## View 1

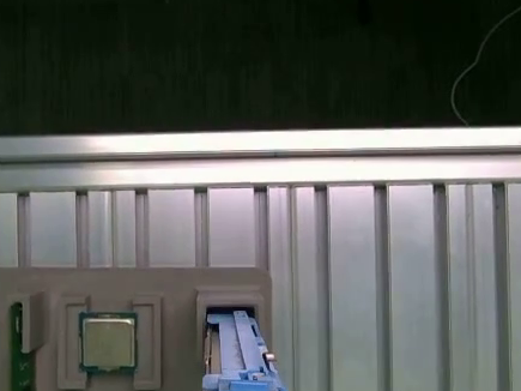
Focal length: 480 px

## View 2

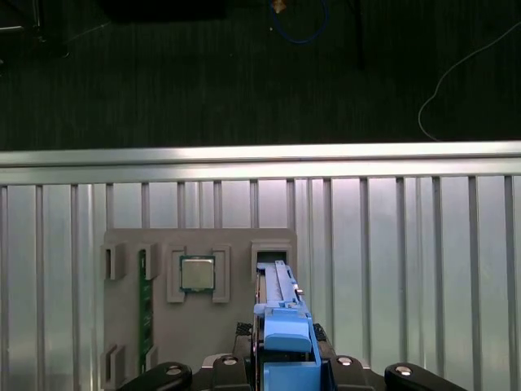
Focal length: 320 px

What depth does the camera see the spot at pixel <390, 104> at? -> 45.9 inches
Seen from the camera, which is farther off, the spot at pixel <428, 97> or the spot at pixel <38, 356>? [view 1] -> the spot at pixel <428, 97>
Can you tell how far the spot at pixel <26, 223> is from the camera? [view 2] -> 13.8 inches
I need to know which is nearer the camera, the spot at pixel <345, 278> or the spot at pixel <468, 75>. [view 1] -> the spot at pixel <345, 278>
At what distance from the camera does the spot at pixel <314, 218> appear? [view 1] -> 12.6 inches
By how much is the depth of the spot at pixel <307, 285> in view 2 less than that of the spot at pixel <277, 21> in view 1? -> 32.1 inches
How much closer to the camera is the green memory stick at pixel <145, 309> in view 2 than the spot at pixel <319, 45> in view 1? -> 33.3 inches
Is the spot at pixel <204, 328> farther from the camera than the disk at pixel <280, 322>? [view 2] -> yes
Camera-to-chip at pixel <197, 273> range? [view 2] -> 12.9 inches
